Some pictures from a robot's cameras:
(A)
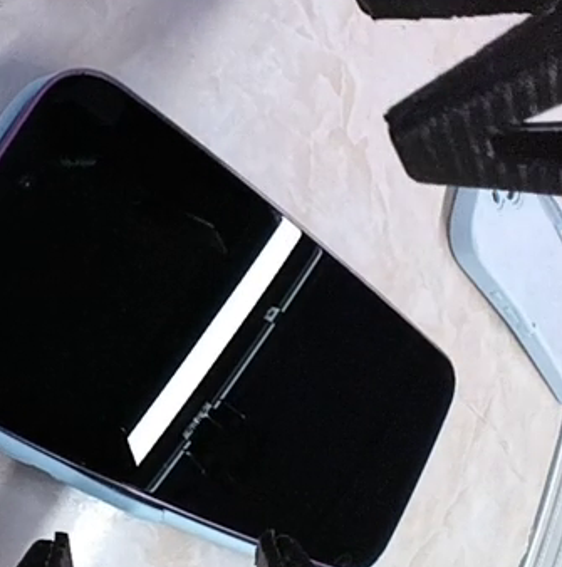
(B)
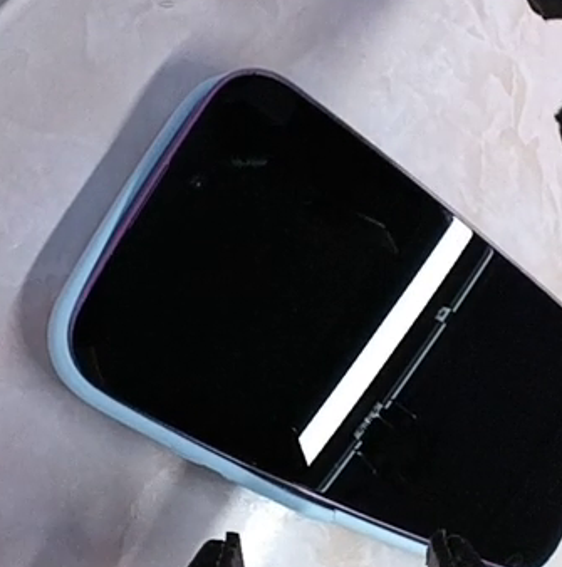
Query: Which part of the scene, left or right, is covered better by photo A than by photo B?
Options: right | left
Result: right
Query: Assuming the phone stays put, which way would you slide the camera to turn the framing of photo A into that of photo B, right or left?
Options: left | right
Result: left
